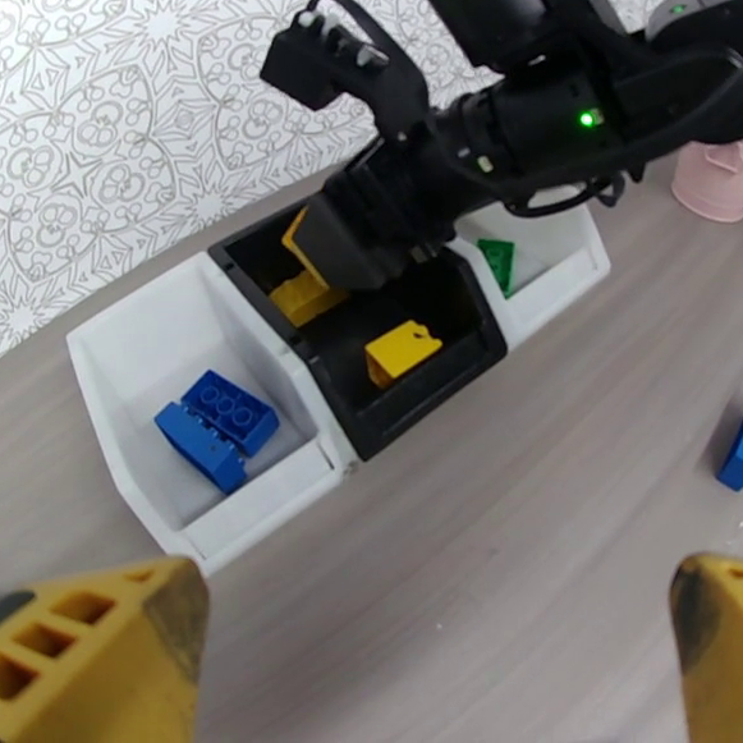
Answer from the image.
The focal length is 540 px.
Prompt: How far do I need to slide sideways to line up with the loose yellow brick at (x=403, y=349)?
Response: 1.6 cm left.

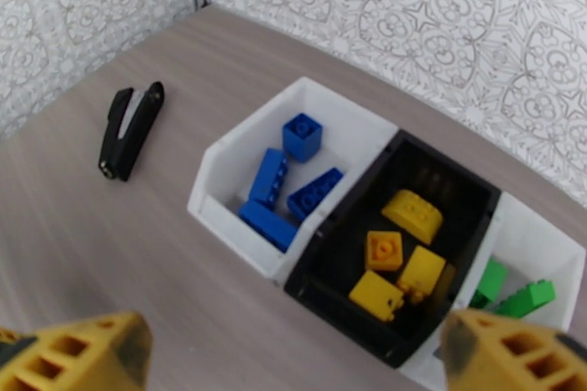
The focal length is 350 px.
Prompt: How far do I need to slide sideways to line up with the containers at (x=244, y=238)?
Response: 5.0 cm left.

